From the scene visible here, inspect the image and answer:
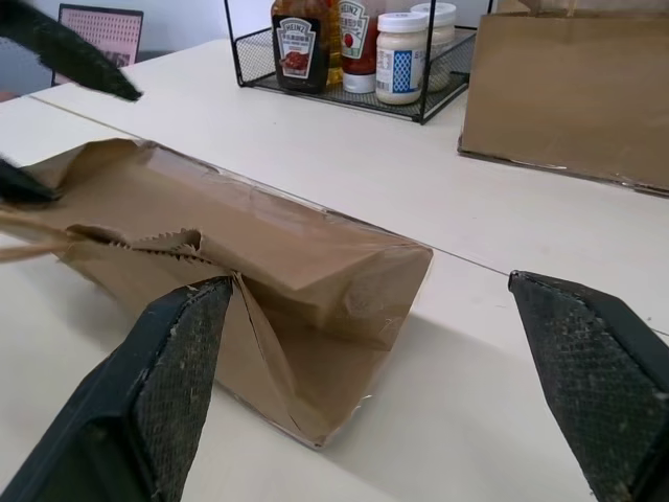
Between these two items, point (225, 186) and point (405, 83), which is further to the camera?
point (405, 83)

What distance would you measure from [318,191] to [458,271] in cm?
15.0

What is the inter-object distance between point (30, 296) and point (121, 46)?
892 millimetres

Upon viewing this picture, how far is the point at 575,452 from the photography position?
0.248 feet

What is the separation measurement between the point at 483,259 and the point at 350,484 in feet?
0.577

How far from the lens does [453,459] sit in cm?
17.6

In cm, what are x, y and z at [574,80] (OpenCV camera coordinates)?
(19.9, -13.8, 33.2)

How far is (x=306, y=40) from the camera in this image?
0.529 metres

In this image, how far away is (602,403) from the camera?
6.8 cm

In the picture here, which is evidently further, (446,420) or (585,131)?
(585,131)

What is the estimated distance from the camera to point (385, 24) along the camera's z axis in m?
0.479

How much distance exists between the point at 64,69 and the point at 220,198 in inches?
4.08

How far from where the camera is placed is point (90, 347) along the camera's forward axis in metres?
0.235

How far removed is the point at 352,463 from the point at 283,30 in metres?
0.524

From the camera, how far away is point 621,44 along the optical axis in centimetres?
30.7

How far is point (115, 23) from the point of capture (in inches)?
37.45

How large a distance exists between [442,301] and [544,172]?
213 millimetres

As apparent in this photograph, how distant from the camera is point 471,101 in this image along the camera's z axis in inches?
15.02

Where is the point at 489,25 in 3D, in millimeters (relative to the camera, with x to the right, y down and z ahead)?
(134, -188, 342)

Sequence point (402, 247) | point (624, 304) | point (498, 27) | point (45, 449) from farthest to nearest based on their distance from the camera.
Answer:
point (498, 27) → point (402, 247) → point (624, 304) → point (45, 449)

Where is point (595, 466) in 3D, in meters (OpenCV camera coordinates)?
(0.046, 0.037, 0.070)

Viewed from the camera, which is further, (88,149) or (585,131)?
(585,131)

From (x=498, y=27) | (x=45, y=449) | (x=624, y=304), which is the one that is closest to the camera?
(x=45, y=449)
